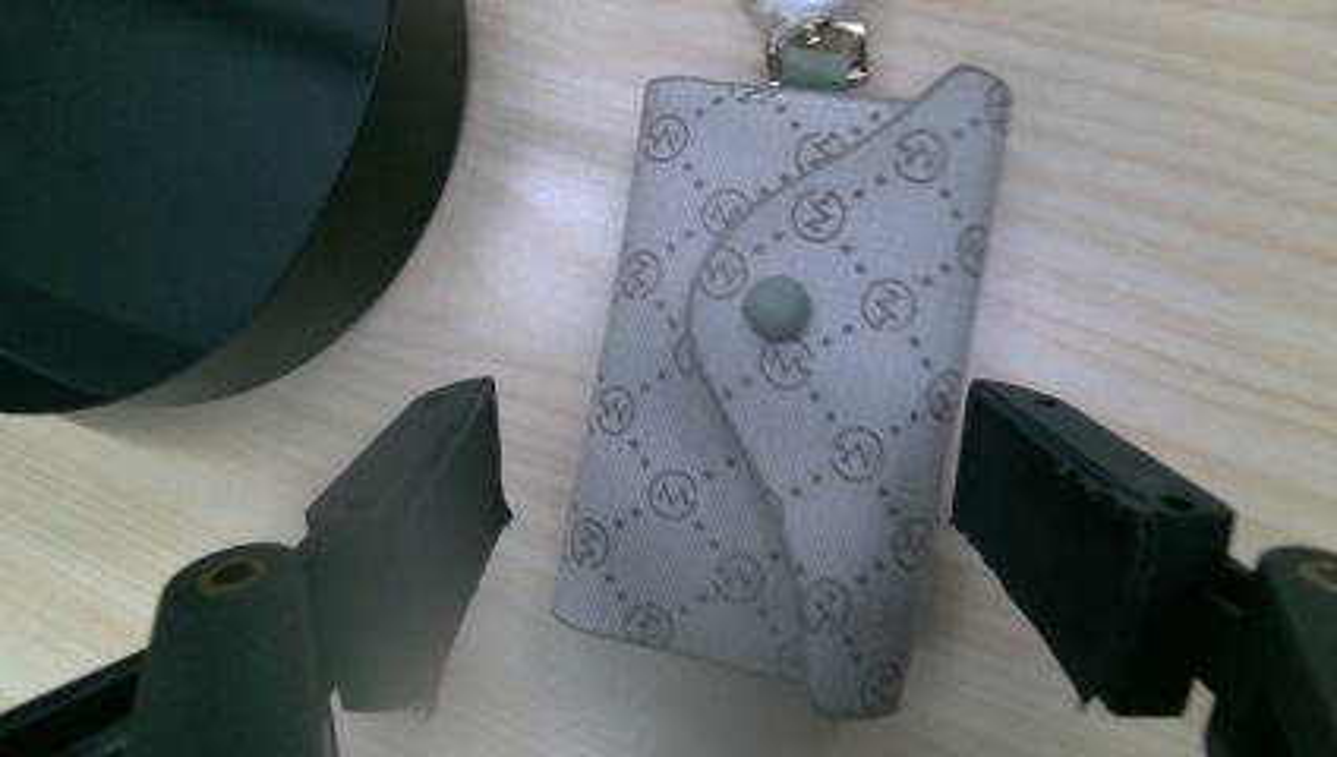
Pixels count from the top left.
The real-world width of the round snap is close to 1 cm.
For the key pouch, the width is 6 cm.
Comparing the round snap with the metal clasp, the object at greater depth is the metal clasp.
